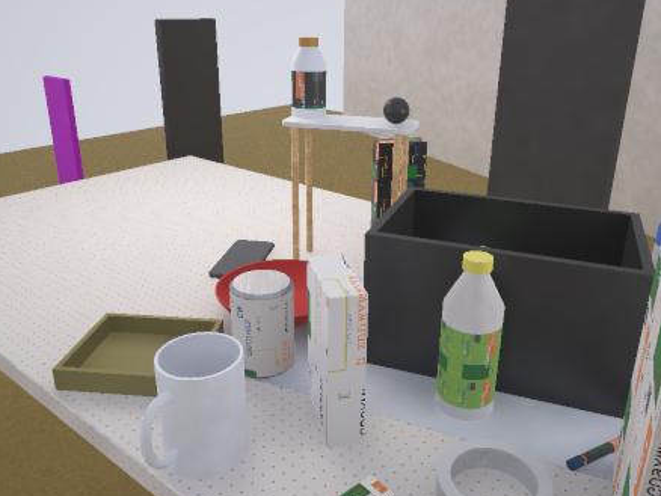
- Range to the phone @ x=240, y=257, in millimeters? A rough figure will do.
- 1020 millimeters
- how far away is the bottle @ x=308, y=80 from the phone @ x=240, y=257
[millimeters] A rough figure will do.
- 317 millimeters
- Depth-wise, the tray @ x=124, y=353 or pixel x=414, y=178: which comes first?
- the tray @ x=124, y=353
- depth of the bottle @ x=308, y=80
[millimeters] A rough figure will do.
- 906 millimeters
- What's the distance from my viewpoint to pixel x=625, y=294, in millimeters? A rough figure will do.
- 594 millimeters
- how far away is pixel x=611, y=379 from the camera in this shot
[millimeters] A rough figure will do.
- 631 millimeters
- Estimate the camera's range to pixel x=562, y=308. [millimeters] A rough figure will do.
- 623 millimeters
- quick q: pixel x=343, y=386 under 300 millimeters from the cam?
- no
